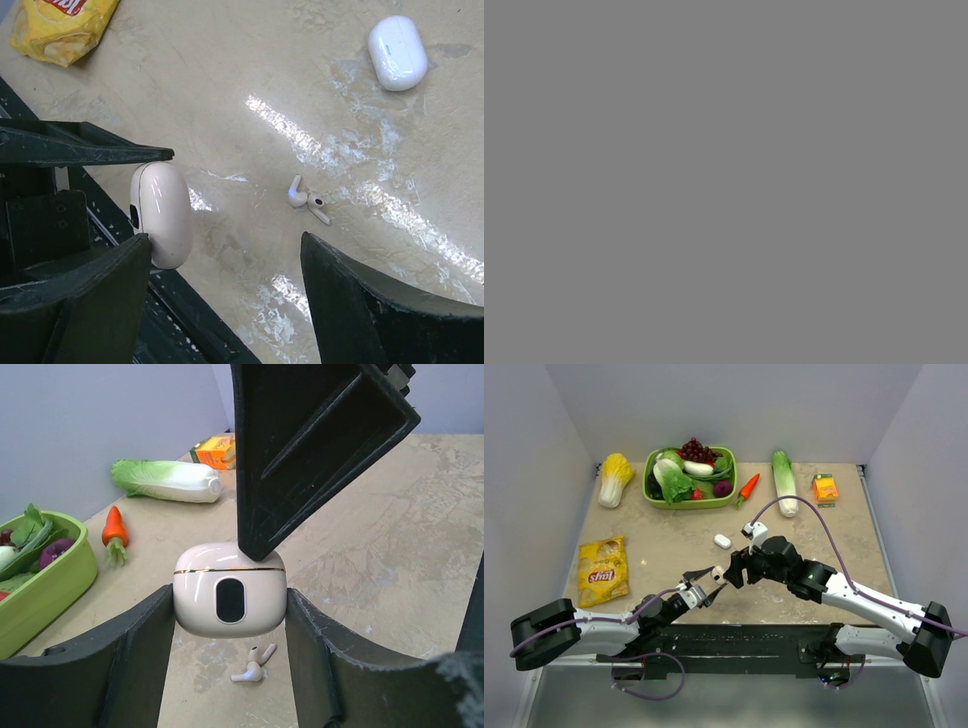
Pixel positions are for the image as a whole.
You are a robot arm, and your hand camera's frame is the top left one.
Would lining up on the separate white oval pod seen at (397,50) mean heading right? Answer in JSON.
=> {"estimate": true}
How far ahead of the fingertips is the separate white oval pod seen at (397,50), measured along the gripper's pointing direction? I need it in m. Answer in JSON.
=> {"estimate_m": 0.191}
